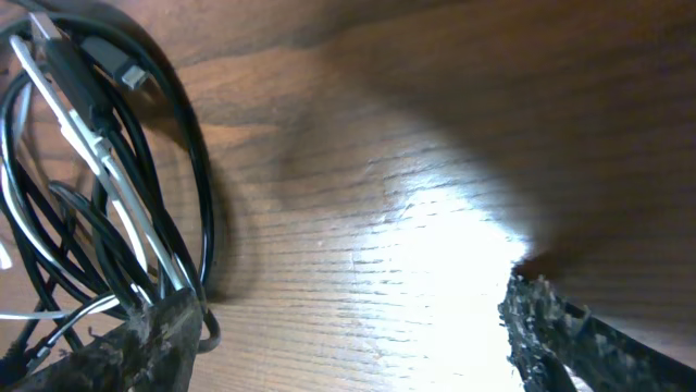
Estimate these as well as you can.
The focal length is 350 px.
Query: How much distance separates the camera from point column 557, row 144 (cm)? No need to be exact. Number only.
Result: 8
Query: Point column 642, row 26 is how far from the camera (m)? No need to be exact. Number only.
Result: 0.07
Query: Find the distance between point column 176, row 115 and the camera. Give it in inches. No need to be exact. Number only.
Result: 5
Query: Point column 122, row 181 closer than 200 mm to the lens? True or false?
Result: true
